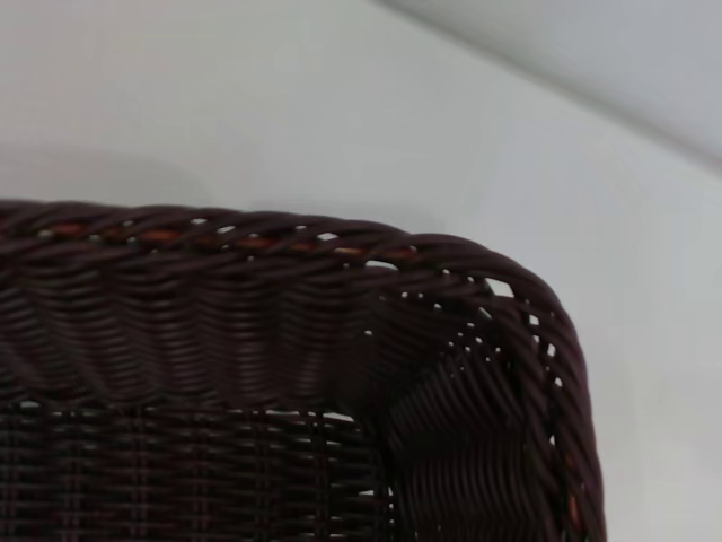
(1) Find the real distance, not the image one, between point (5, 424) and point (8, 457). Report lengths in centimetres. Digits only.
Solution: 1.2
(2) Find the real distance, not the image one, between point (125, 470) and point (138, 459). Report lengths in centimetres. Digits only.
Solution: 0.6
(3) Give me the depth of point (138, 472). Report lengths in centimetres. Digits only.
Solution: 25.0
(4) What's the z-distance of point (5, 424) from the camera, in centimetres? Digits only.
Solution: 24.1
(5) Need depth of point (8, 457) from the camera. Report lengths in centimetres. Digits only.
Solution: 23.8
